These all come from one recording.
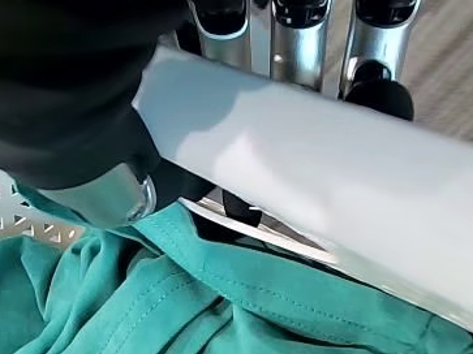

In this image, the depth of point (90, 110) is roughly 74 millimeters.
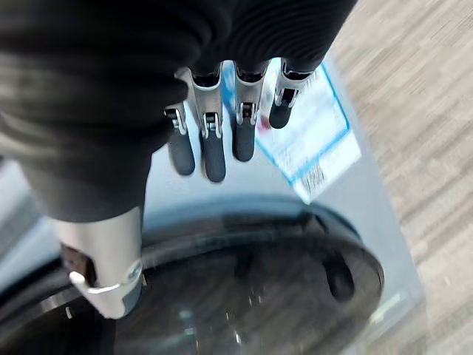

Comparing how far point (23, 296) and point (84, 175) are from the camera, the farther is point (23, 296).
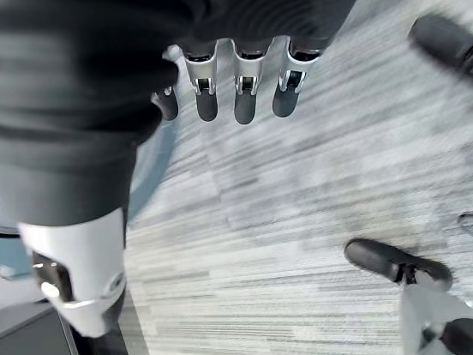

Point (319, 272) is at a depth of 664 millimeters.
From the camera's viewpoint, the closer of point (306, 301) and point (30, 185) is point (30, 185).
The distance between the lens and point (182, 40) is 64 millimeters.
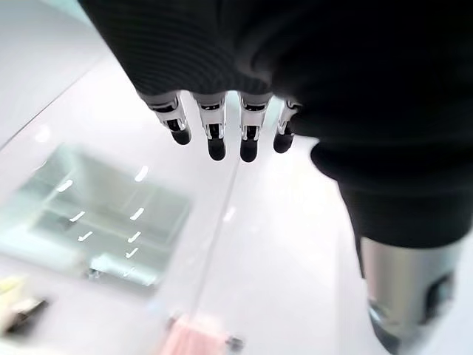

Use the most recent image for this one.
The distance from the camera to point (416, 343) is 191 millimeters.
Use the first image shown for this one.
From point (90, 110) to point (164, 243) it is 83 millimeters.
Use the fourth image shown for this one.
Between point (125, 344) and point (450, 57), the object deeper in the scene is point (125, 344).
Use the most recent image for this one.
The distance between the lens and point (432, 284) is 152 millimeters.
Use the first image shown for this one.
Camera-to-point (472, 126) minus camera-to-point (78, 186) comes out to 650 millimeters.
